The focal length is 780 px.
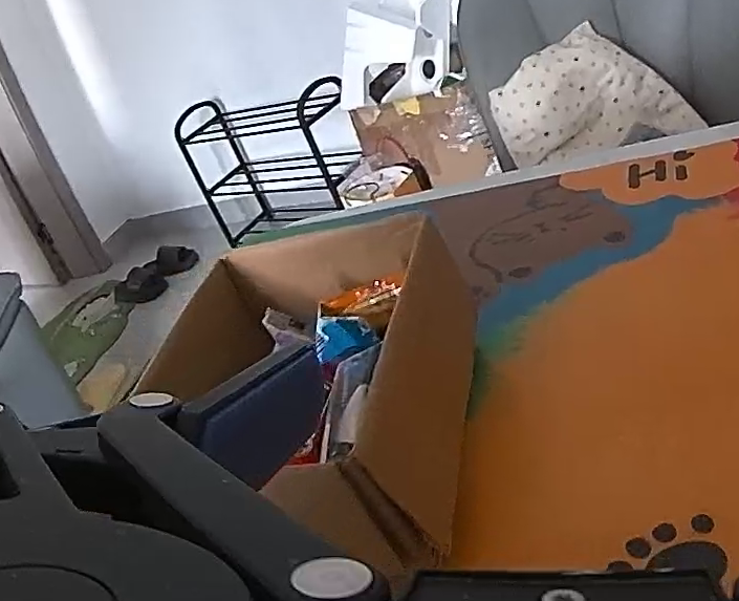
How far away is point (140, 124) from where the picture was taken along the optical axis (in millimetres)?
2821

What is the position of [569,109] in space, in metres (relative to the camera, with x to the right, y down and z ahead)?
(0.280, -0.268, 1.055)

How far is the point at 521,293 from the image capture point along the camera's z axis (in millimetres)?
536

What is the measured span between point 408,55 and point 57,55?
1580 millimetres

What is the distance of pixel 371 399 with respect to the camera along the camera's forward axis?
342mm

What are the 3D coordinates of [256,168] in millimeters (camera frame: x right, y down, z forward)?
(-404, -447, 2710)

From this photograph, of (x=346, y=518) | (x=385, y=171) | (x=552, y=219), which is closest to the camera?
(x=346, y=518)

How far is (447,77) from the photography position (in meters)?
1.979

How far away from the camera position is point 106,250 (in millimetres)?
3108

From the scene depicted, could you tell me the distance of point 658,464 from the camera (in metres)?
0.363

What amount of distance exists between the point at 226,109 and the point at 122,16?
20.65 inches

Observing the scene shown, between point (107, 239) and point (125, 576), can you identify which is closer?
point (125, 576)

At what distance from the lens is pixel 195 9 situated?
241.7 cm

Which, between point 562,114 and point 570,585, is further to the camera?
point 562,114

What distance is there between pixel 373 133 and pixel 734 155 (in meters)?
1.553

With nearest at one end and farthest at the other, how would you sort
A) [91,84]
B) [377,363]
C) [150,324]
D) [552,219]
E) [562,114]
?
[377,363] < [552,219] < [562,114] < [150,324] < [91,84]

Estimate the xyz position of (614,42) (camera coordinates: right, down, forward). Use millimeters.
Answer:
(367, -391, 1103)

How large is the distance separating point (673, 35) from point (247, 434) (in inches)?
43.77

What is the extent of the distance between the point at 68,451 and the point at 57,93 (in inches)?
121.78

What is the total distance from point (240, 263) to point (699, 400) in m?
0.301

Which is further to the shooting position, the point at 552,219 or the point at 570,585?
the point at 552,219

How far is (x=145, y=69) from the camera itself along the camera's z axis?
2658 millimetres

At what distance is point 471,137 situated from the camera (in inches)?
76.88
